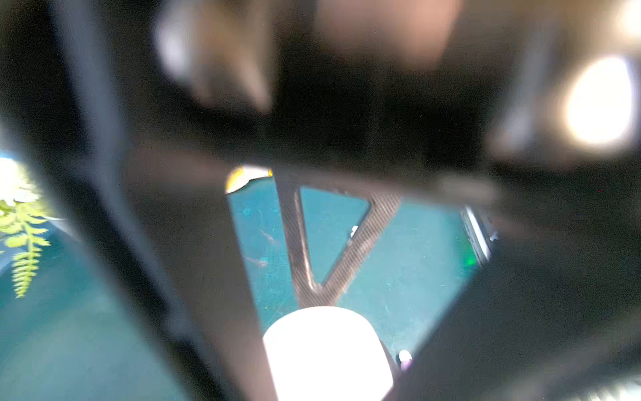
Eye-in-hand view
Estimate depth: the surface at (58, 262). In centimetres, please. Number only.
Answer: 35
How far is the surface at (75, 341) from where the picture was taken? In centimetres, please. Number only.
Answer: 27
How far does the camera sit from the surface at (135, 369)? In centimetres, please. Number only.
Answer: 25
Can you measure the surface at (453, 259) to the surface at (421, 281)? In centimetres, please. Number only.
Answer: 7
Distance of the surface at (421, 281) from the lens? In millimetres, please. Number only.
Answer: 311
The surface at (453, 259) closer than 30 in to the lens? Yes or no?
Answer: yes
